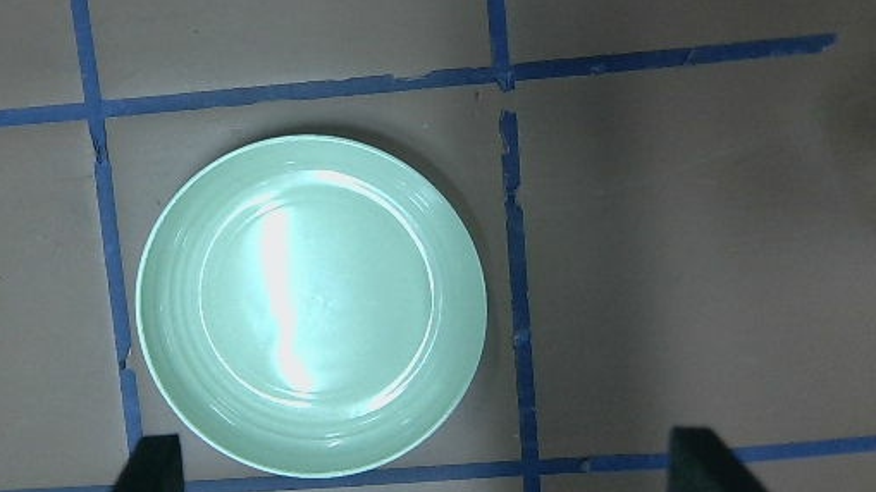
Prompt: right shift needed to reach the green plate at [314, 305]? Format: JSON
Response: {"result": false}

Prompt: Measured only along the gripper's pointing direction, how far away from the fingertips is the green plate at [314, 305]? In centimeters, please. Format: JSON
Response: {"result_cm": 31.5}

